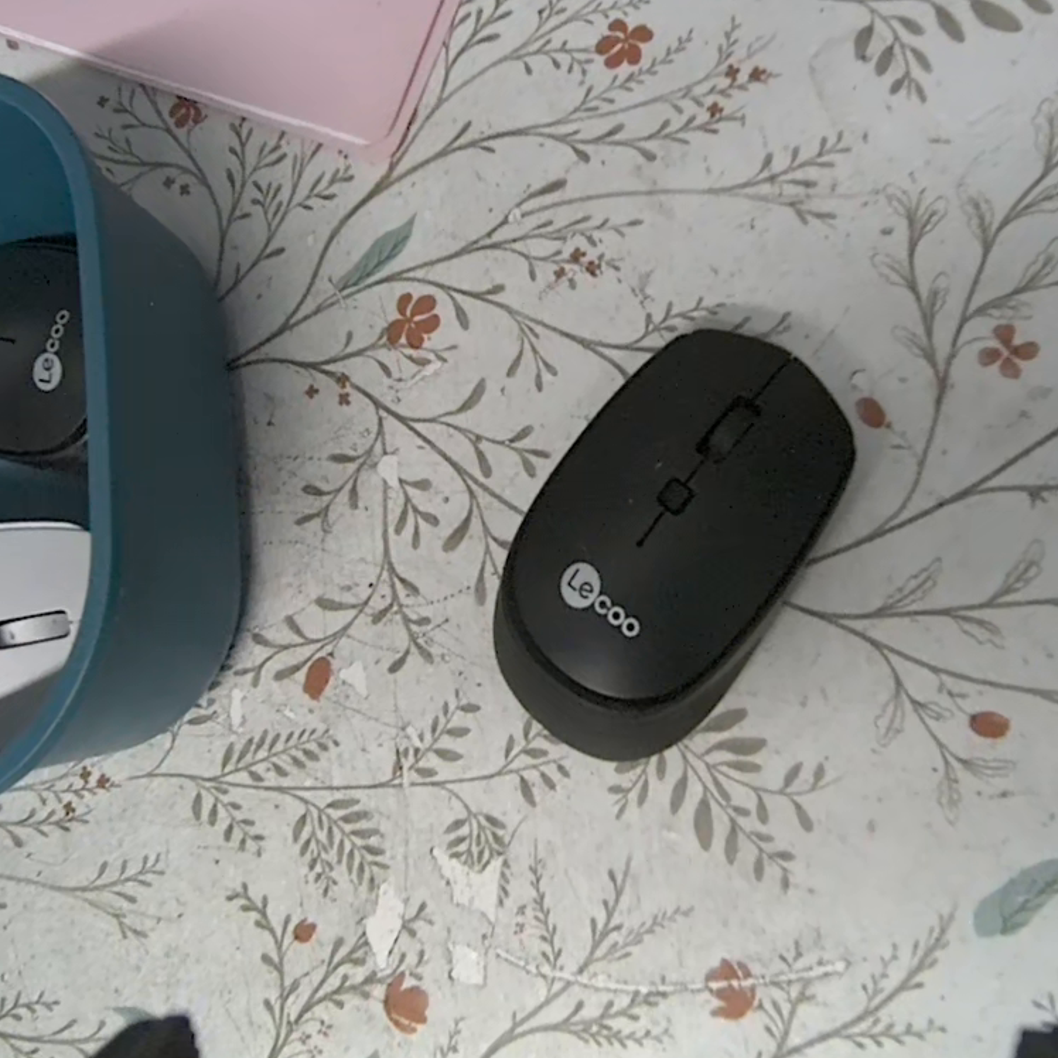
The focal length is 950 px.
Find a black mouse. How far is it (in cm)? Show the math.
Pixel: (669, 545)
Opposite edges: (547, 731), (784, 348)
Size in the image = √((784 − 547)² + (731 − 348)²) = 450 px
True size ≈ 9.8 cm
Depth = focal length × true size ÷ size in the image = 950 × 9.8 ÷ 450 = 20.7 cm
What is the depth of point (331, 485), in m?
0.263
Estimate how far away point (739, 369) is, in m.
0.219
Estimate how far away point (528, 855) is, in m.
0.234
